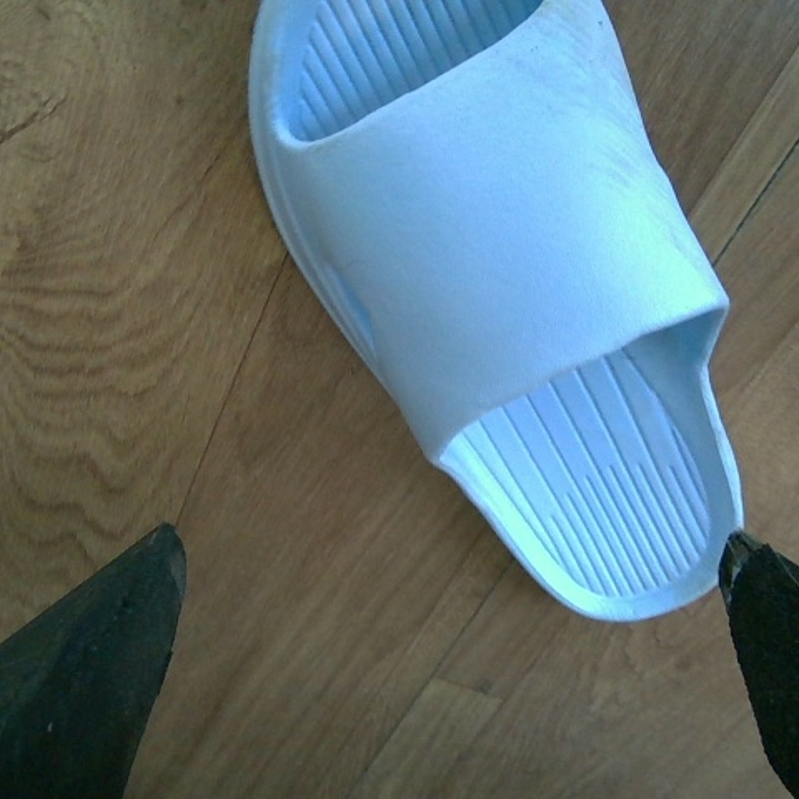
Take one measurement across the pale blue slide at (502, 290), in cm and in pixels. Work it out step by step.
Physical span ≈ 9.1 cm
Opposite edges: (357, 352), (682, 214)
Span in pixels = √((682 − 357)² + (352 − 214)²) = 353 px
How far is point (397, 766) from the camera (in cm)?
31.0
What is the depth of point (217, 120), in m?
0.187
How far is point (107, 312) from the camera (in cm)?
21.1
